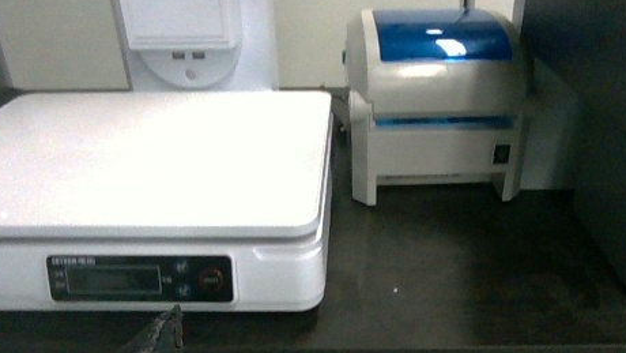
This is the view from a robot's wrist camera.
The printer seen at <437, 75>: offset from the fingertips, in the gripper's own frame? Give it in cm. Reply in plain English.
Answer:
In the end effector's own frame, reaching the printer seen at <437, 75> takes a move of 6.3 cm to the right, 8.1 cm down and 41.2 cm forward.
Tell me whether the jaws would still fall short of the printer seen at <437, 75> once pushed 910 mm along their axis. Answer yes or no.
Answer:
no
